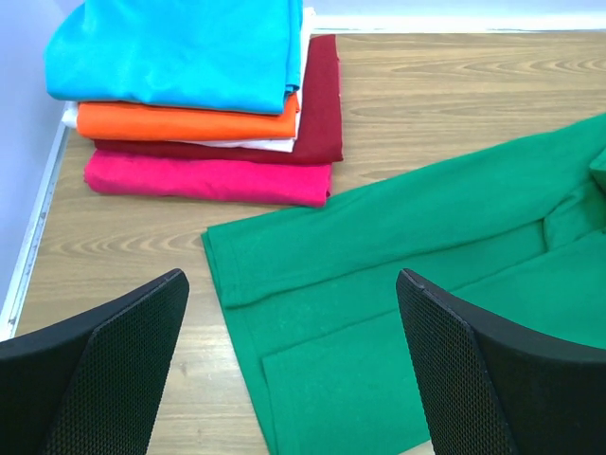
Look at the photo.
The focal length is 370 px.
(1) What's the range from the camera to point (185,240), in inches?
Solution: 15.8in from the camera.
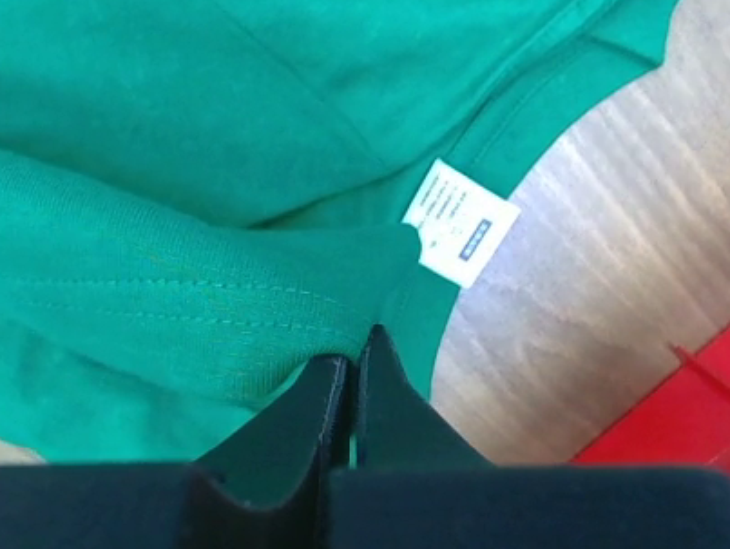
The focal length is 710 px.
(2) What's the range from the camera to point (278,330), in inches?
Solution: 5.8in from the camera.
